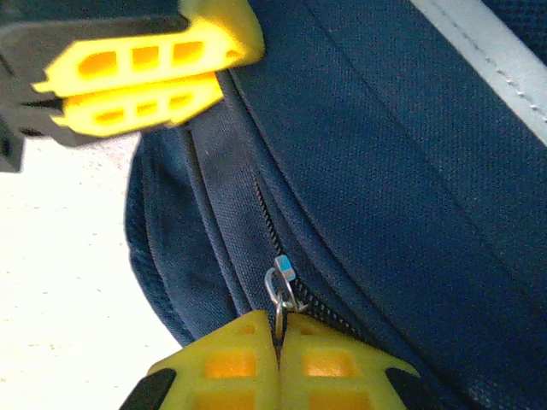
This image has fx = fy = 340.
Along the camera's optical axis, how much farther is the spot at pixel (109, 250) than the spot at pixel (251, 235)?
153 mm.
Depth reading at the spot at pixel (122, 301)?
238 mm.
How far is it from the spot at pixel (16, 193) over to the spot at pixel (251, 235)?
314 mm.
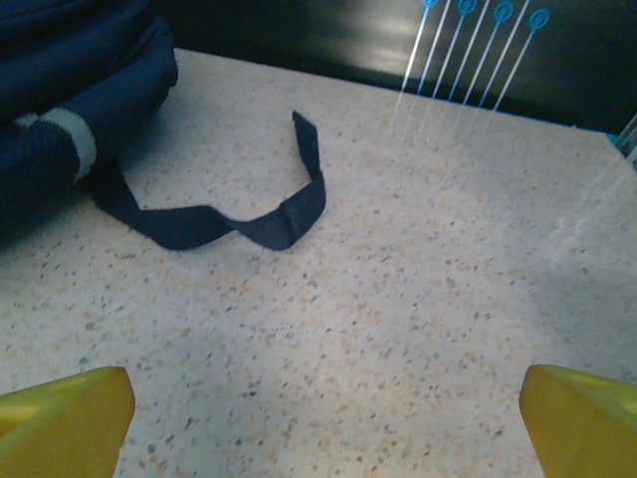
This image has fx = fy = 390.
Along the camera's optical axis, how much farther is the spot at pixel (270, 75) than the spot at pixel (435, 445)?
231 mm.
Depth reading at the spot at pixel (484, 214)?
288 mm.
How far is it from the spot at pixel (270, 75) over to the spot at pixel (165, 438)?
349 mm.
